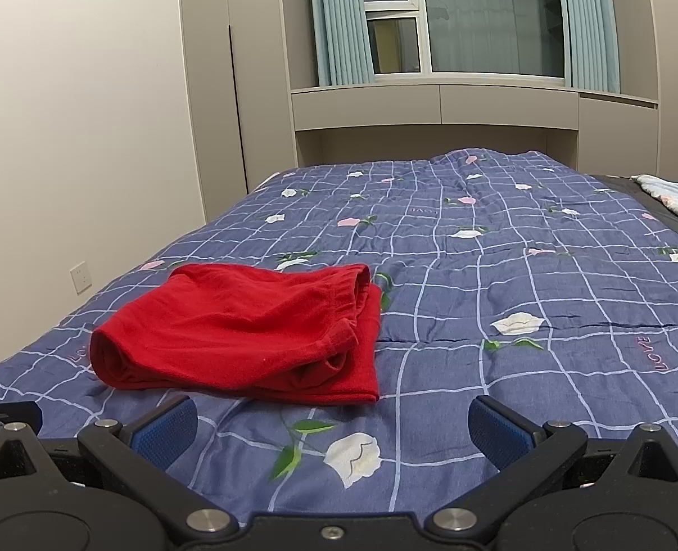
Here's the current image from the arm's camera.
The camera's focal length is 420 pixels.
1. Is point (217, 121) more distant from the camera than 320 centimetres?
nope
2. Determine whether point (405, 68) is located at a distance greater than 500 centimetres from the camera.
nope
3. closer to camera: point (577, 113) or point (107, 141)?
point (107, 141)
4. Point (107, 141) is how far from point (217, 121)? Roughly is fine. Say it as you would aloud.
sixty-seven centimetres
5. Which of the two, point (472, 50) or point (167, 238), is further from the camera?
point (472, 50)
